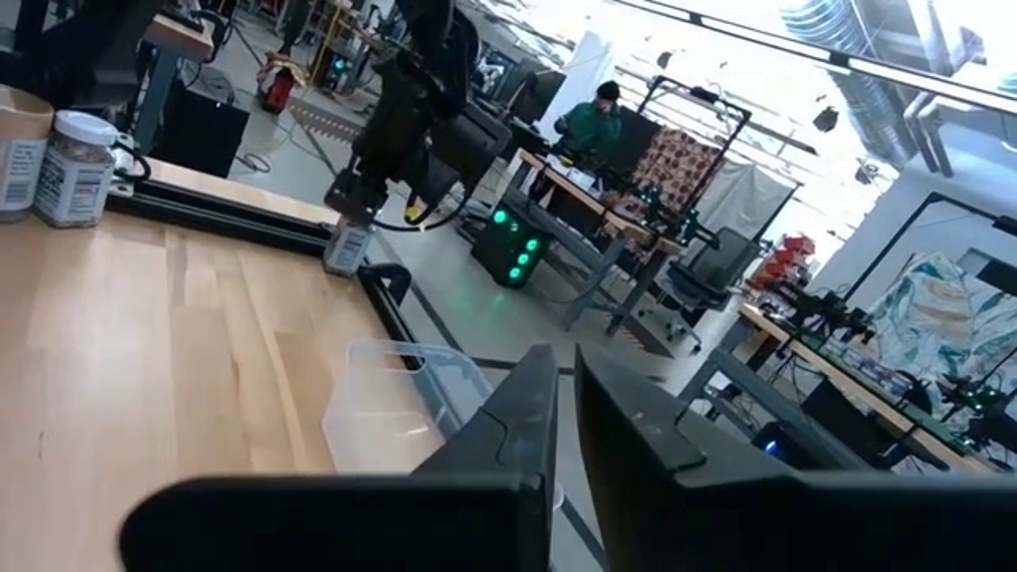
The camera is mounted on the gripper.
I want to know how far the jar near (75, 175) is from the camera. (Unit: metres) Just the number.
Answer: 0.487
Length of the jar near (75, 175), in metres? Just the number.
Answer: 0.111
